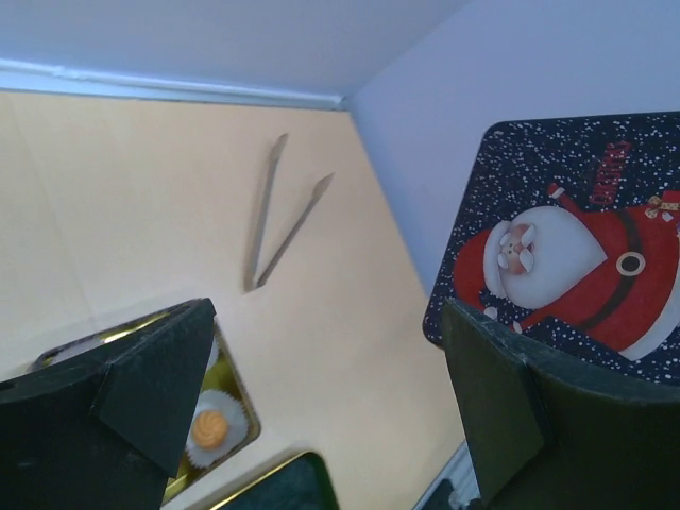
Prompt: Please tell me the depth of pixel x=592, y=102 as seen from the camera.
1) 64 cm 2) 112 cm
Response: 1)

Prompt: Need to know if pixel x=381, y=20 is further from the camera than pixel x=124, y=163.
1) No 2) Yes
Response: 2)

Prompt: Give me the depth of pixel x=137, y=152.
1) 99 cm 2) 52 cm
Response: 2)

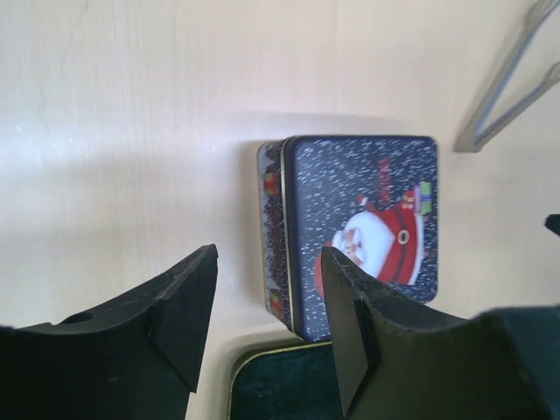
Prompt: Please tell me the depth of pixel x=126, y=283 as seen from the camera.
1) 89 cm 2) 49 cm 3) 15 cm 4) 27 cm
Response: 4)

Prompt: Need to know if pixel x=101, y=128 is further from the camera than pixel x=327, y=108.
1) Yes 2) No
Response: 2)

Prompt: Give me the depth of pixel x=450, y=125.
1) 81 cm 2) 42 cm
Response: 2)

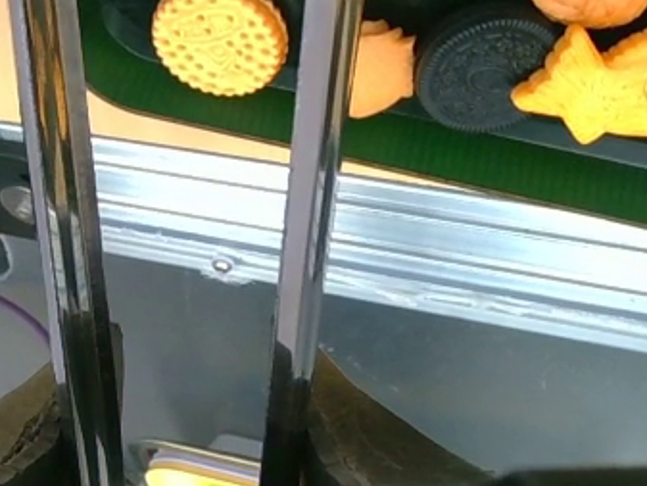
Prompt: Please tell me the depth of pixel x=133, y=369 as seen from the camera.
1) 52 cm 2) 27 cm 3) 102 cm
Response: 1)

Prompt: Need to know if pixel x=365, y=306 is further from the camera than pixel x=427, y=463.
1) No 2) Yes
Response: 2)

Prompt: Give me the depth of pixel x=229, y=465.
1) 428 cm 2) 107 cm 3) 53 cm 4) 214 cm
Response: 3)

